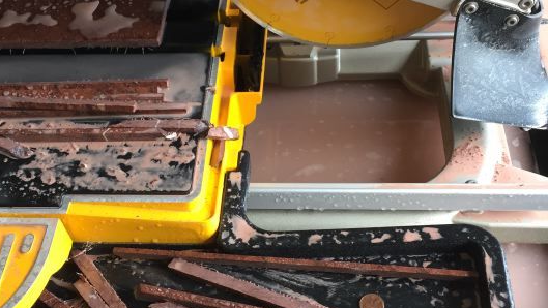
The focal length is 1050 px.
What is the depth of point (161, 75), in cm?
106.8
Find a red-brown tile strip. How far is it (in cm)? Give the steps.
Position in the image: (301, 263)
Opposite edges: (112, 250), (476, 275)
Size in pixels = sqrt((476 - 112)^2 + (275 - 250)^2) = 365 px
True size ≈ 34.1 cm
Depth = focal length * true size / size in pixels = 1050 * 34.1 / 365 = 98.1 cm
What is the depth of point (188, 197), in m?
0.981
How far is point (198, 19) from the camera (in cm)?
112.2
